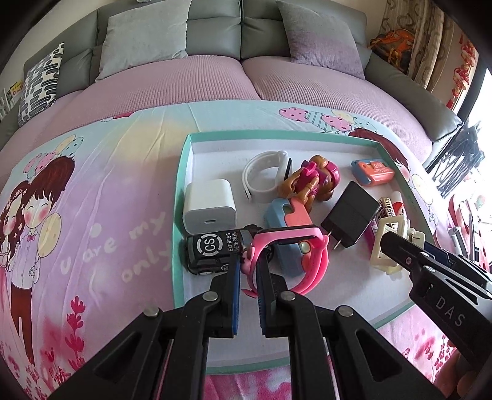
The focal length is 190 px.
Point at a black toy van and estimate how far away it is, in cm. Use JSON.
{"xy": [215, 251], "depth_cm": 13.4}
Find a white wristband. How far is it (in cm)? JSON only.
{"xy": [264, 175], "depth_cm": 20.8}
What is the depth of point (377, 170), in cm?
20.7
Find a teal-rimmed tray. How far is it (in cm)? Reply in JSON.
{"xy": [181, 184], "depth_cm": 17.2}
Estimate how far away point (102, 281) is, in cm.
13.7
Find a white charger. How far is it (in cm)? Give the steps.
Pixel: (211, 206)
Opposite edges: (183, 209), (234, 202)
Span in pixels = sqrt((234 - 183)**2 + (209 - 202)**2) = 51 px
True span ~ 4.0 cm
Depth = focal length * true span / span in pixels = 190 * 4.0 / 51 = 14.9 cm
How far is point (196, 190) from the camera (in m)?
0.16
